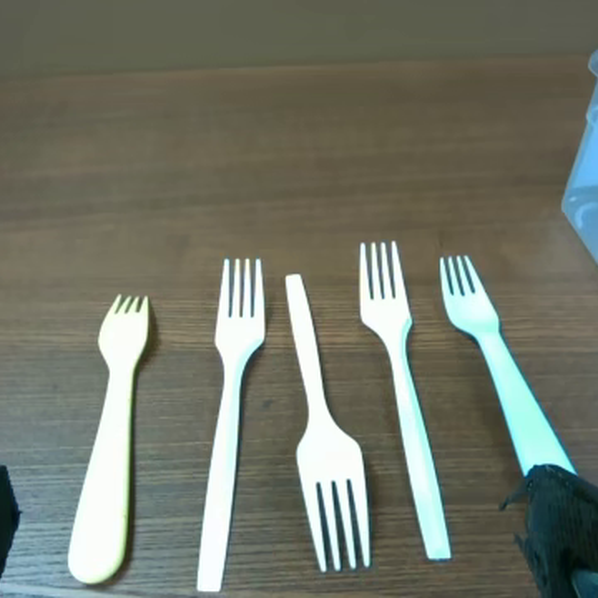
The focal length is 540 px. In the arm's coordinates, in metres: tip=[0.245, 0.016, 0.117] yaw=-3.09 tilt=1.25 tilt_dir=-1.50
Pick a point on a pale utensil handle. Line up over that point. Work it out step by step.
Pale utensil handle: at (540, 450)
Going straight down, the gripper lands: below the picture
Offset right in the picture ≈ 0.110 m
Offset up in the picture ≈ 0.076 m
Picture right, in the arm's axes = (cos(yaw), sin(yaw)) = (cos(-3.09), sin(-3.09)) = (-0.999, -0.052)
Picture up, in the arm's axes = (-sin(yaw), cos(yaw)) = (0.052, -0.999)
Move = offset right × picture right + offset up × picture up = 0.110 × (-0.999, -0.052) + 0.076 × (0.052, -0.999) = (-0.106, -0.082) m
Goal = tip + move = (0.245, 0.016) + (-0.106, -0.082) = (0.139, -0.066) m
Length of the move = √((-0.106)² + (-0.082)²) = 0.134 m
Lined up before the move (within 0.02 m)? 0.134 ≥ 0.02, so no
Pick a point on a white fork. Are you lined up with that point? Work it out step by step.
White fork: at (384, 301)
Going straight down, the gripper lands: below the picture
Offset right in the picture ≈ 0.056 m
Offset up in the picture ≈ 0.172 m
Picture right, in the arm's axes = (cos(yaw), sin(yaw)) = (cos(-3.09), sin(-3.09)) = (-0.999, -0.052)
Picture up, in the arm's axes = (-sin(yaw), cos(yaw)) = (0.052, -0.999)
Move = offset right × picture right + offset up × picture up = 0.056 × (-0.999, -0.052) + 0.172 × (0.052, -0.999) = (-0.047, -0.175) m
Goal = tip + move = (0.245, 0.016) + (-0.047, -0.175) = (0.198, -0.159) m
Length of the move = √((-0.047)² + (-0.175)²) = 0.181 m
Lined up (within 0.02 m)? 0.181 ≥ 0.02, so no
